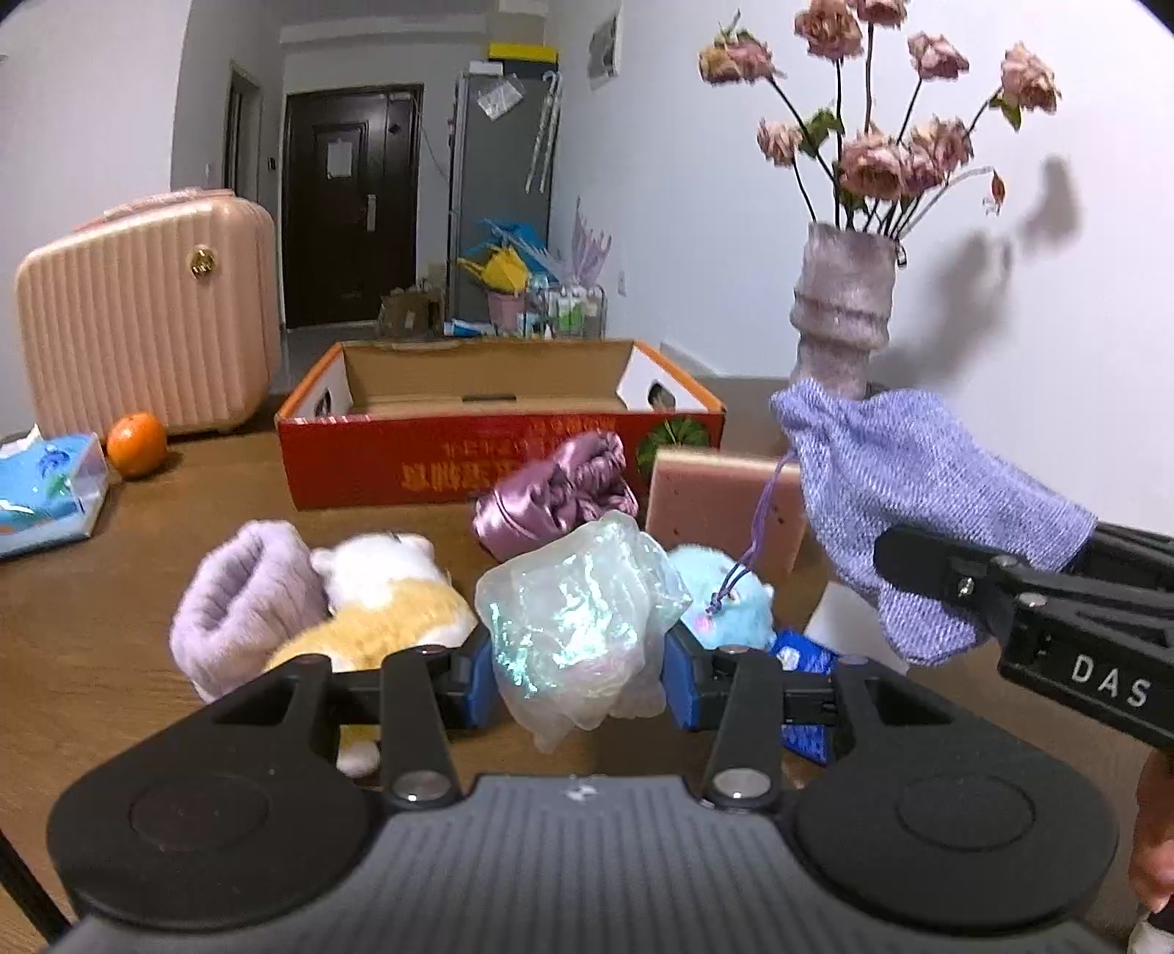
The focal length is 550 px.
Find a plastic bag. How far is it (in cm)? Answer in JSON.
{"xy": [580, 610], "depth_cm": 13.2}
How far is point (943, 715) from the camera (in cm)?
7.1
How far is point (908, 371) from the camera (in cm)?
75.9
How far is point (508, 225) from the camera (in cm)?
250.8
